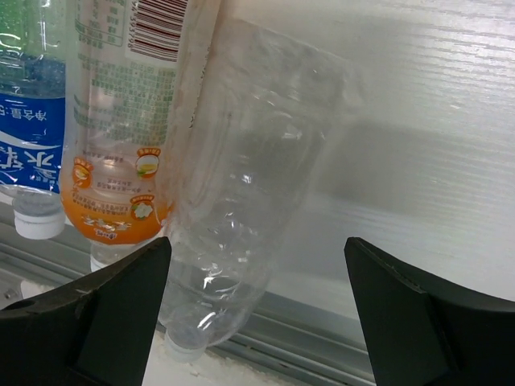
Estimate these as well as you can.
Does the bottle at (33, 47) need to be pushed right or left to be horizontally centred in the photo? Return JSON. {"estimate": "right"}
Which horizontal direction in the frame should the gripper slide to line up with the blue label? Return JSON. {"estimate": "left"}
Starting from the bottle, which way in the image do you go to reach the blue label: up or down? Return JSON. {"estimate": "down"}
